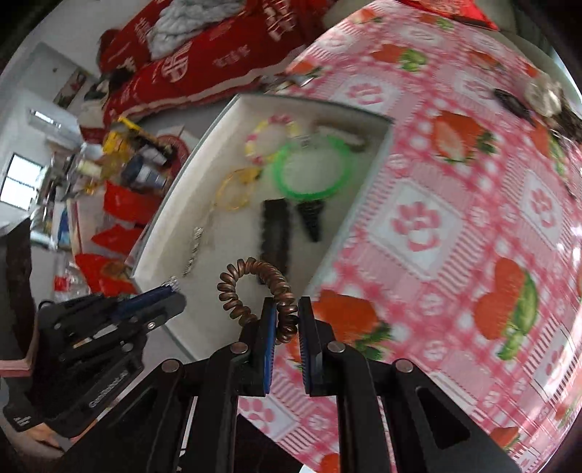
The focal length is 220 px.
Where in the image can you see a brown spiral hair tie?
[255, 287]

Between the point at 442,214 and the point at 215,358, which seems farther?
the point at 442,214

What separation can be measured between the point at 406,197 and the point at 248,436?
0.30 metres

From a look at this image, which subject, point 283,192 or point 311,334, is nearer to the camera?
point 311,334

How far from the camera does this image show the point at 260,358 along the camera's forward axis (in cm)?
7.6

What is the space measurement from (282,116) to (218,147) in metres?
0.10

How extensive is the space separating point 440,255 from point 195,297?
0.25m

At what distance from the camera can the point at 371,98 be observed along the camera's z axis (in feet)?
0.69

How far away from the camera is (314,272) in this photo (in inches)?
7.56

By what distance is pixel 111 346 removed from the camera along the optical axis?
97 millimetres

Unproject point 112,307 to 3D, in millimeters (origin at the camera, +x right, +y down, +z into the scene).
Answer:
(-140, 49, 137)

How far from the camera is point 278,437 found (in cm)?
17.1

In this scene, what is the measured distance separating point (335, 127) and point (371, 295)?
0.576 feet

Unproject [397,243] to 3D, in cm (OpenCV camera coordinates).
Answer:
(9.6, -0.4, 17.5)

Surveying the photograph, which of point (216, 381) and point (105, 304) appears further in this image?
point (105, 304)

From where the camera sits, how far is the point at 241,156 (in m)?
0.25

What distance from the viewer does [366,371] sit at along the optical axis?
64 mm

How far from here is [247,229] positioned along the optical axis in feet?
0.74

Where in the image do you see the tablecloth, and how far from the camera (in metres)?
[455, 237], 0.155 metres
